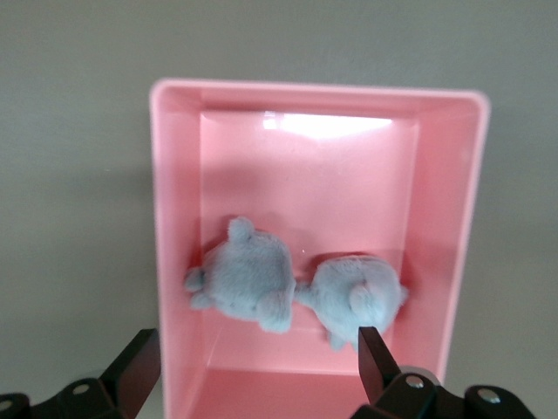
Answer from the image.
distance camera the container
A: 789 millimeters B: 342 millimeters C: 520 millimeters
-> B
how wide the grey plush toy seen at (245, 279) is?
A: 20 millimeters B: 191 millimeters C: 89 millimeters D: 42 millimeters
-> C
